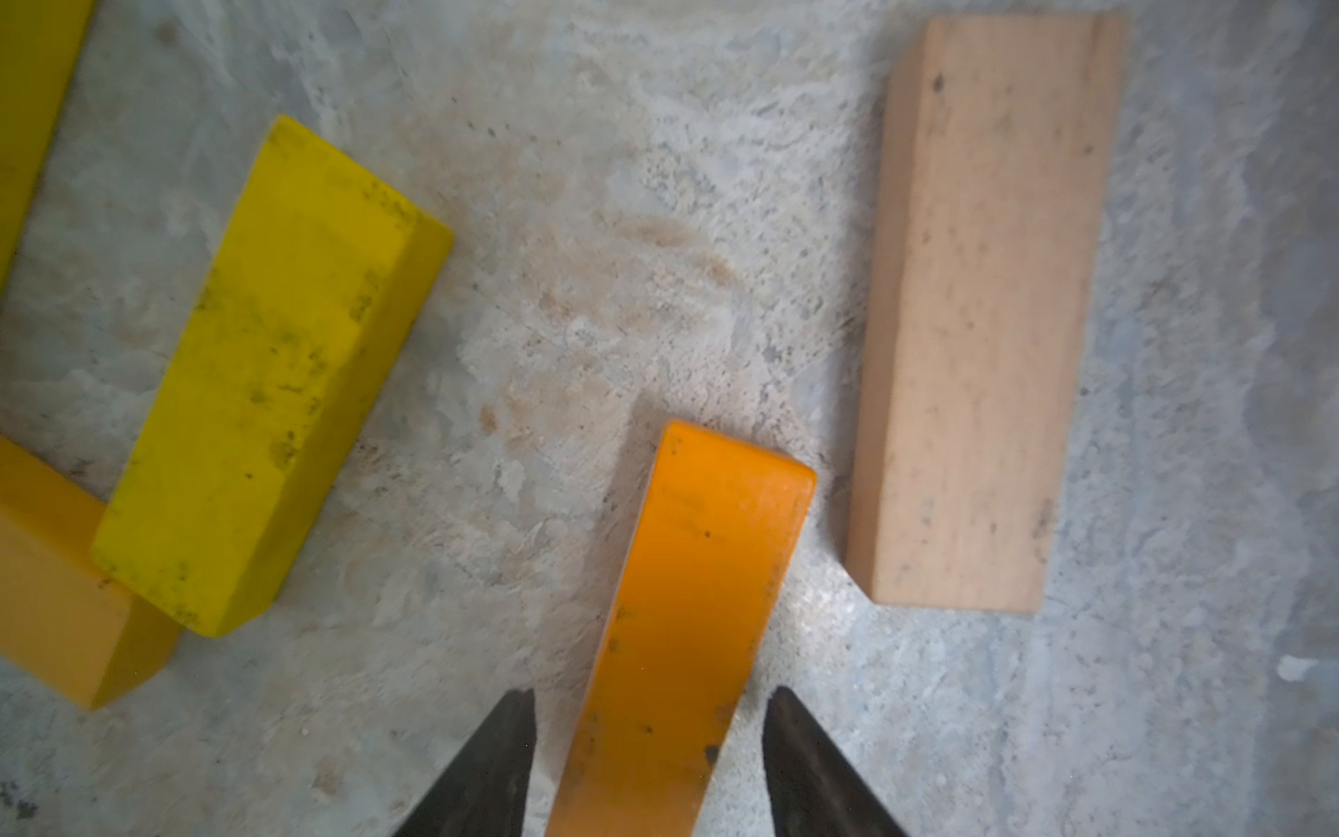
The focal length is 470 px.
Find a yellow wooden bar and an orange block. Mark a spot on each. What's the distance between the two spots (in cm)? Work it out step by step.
Yellow wooden bar: at (328, 263), depth: about 7.9 cm
Orange block: at (727, 492), depth: about 8.2 cm
Gap in the image plane: about 7.7 cm
Depth gap = 8.2 - 7.9 = 0.3 cm
Total distance = sqrt(gap in the image plane^2 + depth gap^2) = sqrt(7.7^2 + 0.3^2) = 7.7 cm
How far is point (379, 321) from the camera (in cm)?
8.4
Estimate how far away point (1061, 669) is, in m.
0.097
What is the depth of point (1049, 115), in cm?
7.3
